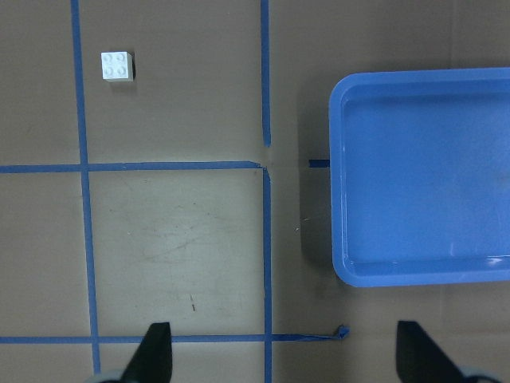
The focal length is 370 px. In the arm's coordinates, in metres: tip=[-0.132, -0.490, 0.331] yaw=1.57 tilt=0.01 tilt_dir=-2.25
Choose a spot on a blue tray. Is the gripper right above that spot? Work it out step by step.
Blue tray: pixel (420, 139)
Where the gripper would land: (268, 210)
Error right in the picture ≈ 0.198 m
Error up in the picture ≈ 0.093 m
Picture right, in the arm's axes = (cos(yaw), sin(yaw)) = (cos(1.57), sin(1.57)) = (0.001, 1.000)
Picture up, in the arm's axes = (-sin(yaw), cos(yaw)) = (-1.000, 0.001)
Move = error right * picture right + error up * picture up = 0.198 * (0.001, 1.000) + 0.093 * (-1.000, 0.001) = (-0.093, 0.198) m
Target = tip + move = (-0.132, -0.490) + (-0.093, 0.198) = (-0.225, -0.292) m
Length of the move = sqrt((-0.093)^2 + 0.198^2) = 0.219 m
Lined up (within 0.02 m)? 0.219 >= 0.02, so no
